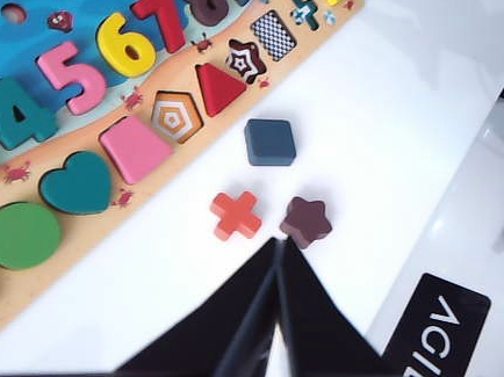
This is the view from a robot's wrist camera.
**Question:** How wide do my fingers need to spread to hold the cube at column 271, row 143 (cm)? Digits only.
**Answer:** 3.4

